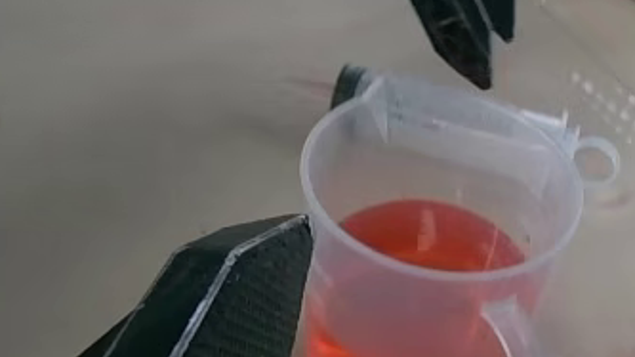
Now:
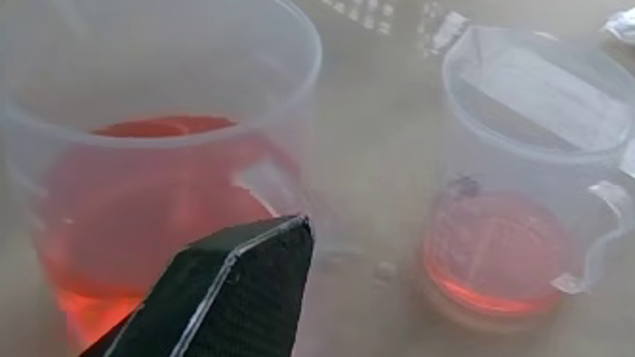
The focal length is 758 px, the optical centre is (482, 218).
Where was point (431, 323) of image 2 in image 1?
out of view
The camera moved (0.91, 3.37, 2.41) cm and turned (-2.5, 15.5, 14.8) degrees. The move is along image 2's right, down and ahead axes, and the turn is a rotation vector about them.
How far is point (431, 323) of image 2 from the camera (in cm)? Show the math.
Same point in image 1: out of view, so can't triangulate
Depth: about 26.2 cm
